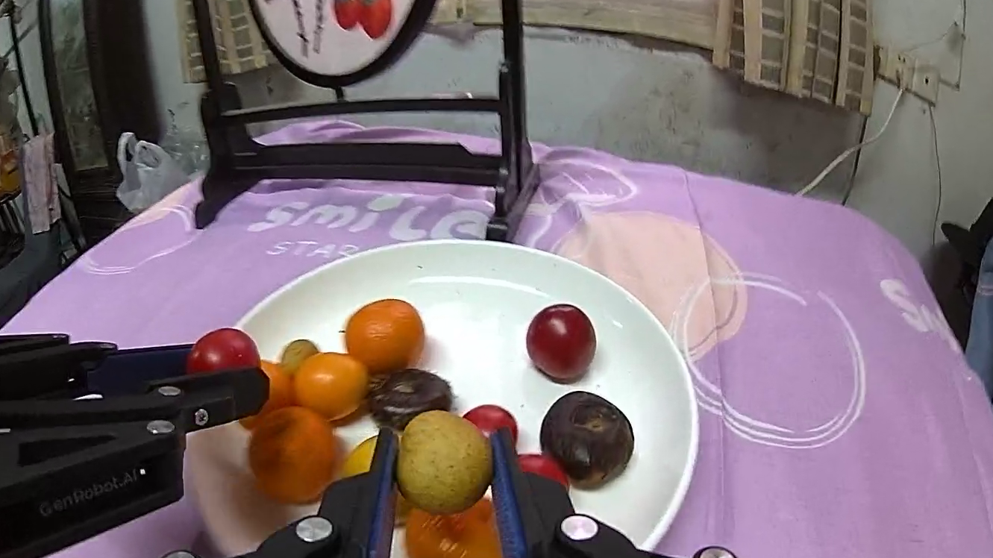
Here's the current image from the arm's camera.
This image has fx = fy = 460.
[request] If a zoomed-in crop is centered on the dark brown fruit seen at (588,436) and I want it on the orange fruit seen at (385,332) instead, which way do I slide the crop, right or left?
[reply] left
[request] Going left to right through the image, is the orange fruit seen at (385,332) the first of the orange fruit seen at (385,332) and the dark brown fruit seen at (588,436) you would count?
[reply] yes
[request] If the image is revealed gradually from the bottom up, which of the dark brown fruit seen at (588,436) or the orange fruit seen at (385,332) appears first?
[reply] the dark brown fruit
